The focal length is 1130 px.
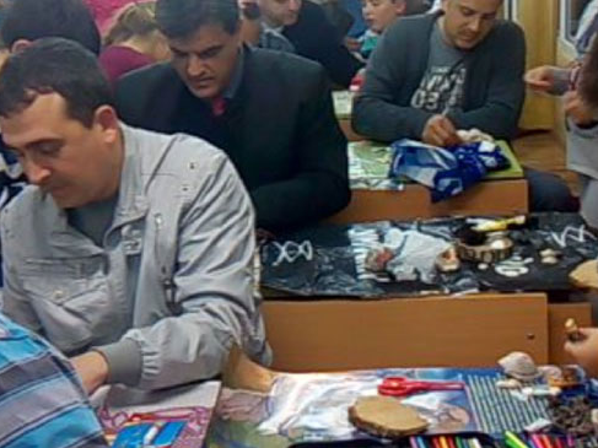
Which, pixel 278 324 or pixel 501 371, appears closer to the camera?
pixel 501 371

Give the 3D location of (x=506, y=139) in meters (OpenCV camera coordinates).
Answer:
(0.65, -0.26, 3.52)

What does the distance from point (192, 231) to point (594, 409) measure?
2.35 feet

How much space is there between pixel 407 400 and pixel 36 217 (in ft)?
2.32

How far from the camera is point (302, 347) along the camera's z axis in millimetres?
2392

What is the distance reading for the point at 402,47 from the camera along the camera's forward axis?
11.9 ft

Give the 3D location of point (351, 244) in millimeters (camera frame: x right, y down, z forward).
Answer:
(126, 50, 2689)

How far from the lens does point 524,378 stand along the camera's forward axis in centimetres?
181

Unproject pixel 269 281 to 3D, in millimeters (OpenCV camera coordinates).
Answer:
(-65, 126, 2462)

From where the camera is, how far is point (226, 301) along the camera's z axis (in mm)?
1876

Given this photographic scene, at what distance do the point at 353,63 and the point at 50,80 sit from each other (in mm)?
3076

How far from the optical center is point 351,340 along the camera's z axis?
2367mm

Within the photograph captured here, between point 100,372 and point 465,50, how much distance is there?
2171mm

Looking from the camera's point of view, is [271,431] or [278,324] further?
[278,324]

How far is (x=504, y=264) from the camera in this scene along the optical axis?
2494mm

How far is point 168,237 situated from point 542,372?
66 cm

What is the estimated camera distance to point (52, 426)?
2.96ft

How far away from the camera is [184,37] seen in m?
2.62

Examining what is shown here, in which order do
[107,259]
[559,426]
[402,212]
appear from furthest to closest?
1. [402,212]
2. [107,259]
3. [559,426]

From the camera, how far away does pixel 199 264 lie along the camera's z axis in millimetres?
1908

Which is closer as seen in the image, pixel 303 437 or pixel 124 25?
pixel 303 437

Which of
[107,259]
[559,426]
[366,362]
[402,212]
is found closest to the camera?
[559,426]
